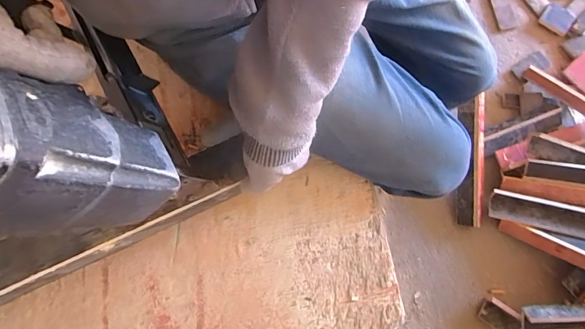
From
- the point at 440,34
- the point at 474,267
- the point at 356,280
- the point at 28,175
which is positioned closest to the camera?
the point at 28,175

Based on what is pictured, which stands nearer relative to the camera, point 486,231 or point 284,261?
point 284,261

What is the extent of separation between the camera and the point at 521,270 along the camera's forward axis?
3.140ft

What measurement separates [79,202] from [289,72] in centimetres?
16.0

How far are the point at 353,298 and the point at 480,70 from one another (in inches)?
15.20

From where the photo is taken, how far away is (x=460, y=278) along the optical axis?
0.996 m

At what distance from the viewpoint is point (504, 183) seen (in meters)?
0.969

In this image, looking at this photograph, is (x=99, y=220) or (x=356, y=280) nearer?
(x=99, y=220)

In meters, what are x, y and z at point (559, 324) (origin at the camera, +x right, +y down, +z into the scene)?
(0.628, 0.377, 0.836)

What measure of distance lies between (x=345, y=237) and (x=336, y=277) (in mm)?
45

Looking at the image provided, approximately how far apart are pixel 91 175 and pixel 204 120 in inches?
10.48

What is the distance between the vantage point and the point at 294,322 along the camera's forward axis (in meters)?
0.435

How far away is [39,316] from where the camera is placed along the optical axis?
0.474 metres

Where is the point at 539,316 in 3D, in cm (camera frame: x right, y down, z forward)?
(58.3, 35.8, 84.2)

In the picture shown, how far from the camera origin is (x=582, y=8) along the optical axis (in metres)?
1.033

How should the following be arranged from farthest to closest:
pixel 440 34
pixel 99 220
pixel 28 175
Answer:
pixel 440 34, pixel 99 220, pixel 28 175

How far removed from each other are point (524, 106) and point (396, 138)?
0.857 meters

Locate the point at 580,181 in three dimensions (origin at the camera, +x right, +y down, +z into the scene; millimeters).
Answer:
(760, 49, 901)

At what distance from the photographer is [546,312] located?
847mm

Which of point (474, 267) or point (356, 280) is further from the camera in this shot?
point (474, 267)

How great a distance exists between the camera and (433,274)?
1.015 metres

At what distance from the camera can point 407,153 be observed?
402mm

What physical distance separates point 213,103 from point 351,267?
0.864 ft
